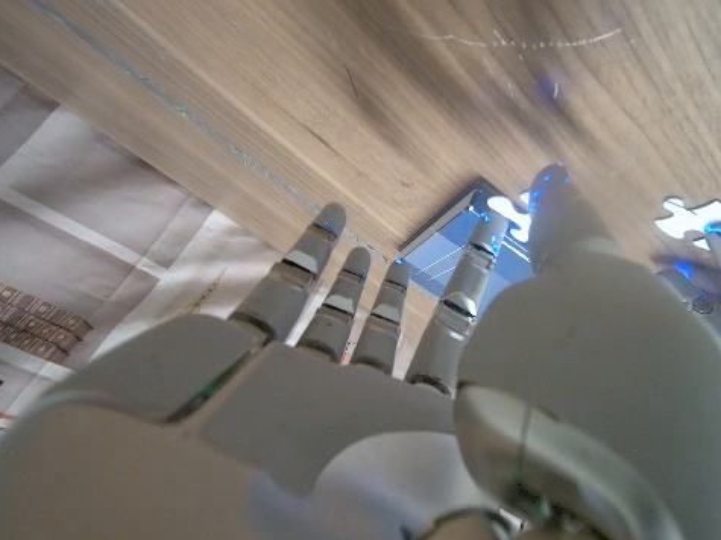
How much distance separates the camera from point (412, 228)?
1. 19 centimeters
2. 32 centimeters
Answer: 2
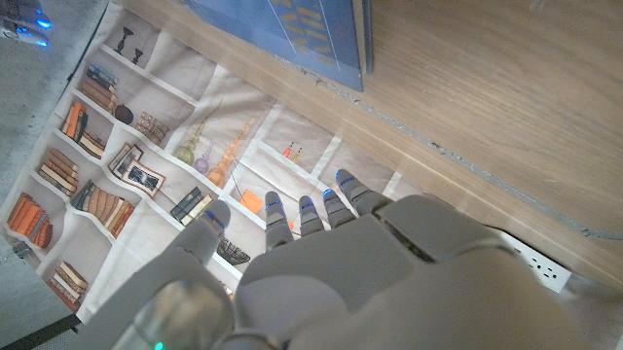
How much distance separates the camera from point (78, 297)?
1. 136 centimeters
2. 33 centimeters
3. 16 centimeters
4. 67 centimeters
Answer: 4
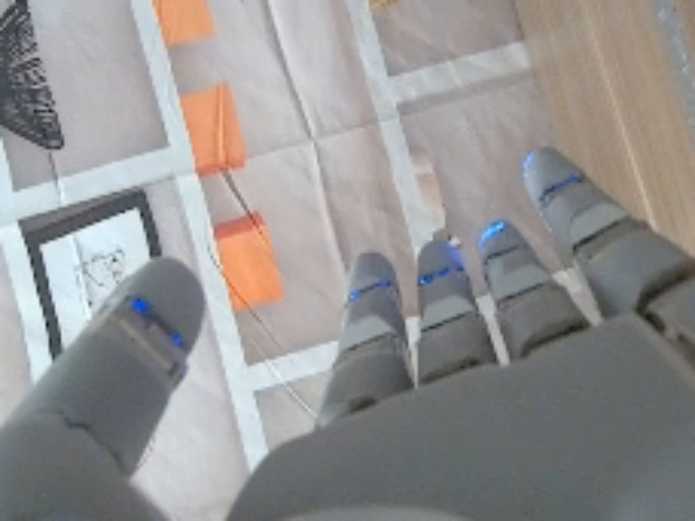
How much distance separates the camera from point (388, 102)?
1. 28 centimeters
2. 53 centimeters
Answer: 2
